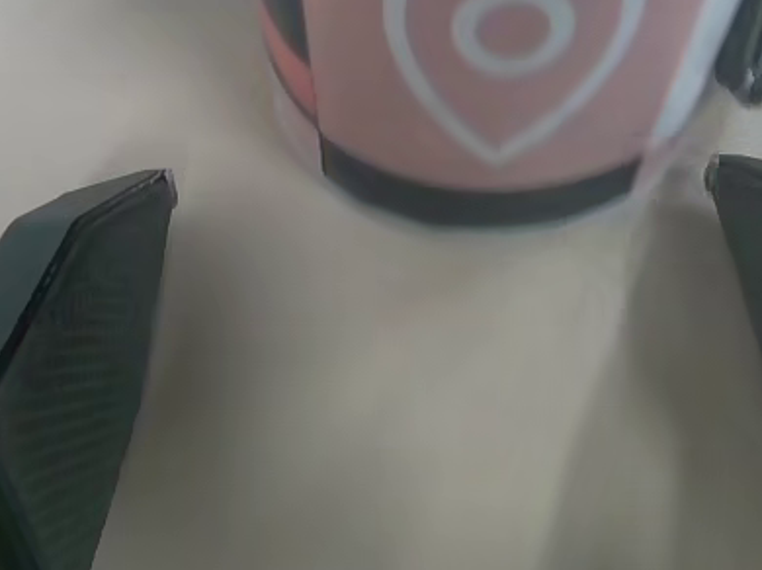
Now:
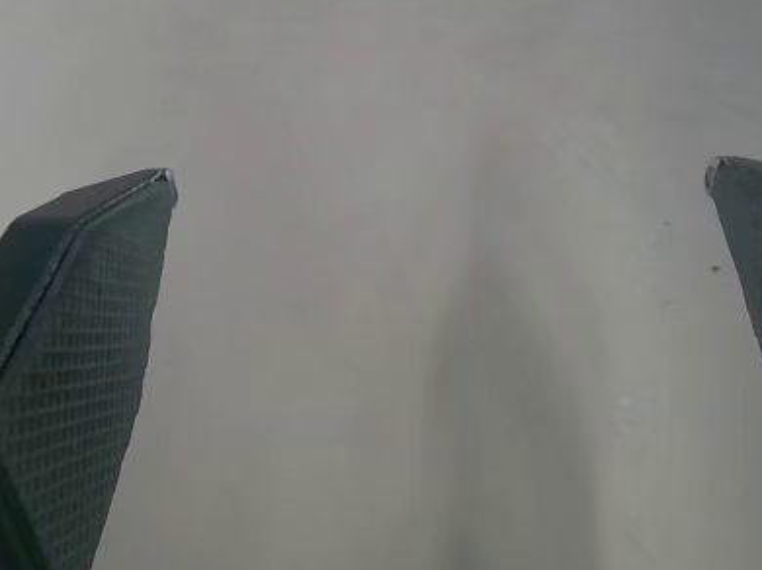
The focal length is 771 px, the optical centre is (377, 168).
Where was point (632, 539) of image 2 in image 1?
out of view
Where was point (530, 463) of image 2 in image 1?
[701, 151]
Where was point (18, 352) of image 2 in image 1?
on the gripper
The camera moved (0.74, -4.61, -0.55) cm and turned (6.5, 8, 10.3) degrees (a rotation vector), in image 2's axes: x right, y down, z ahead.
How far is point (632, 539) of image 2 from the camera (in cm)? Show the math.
Same point in image 1: out of view, so can't triangulate
Estimated depth ~ 11.9 cm
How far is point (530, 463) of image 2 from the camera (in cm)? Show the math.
Same point in image 1: (701, 151)
Lens distortion: small
Without the rotation = (701, 151) rotated by (-6.5, -8, -10.3) degrees = (581, 191)
Shift in y = 191 - 463 = -272 px
Pixels from centre = 191 - 168 = 23 px
Depth = (focal length * move down - pixels from centre * move ahead) / shift = (771 * (-4.61) - 23 * (-0.55)) / (-272) = (-3554.31 - (-12.65)) / (-272) = -3541.66 / (-272) = 13.0 cm
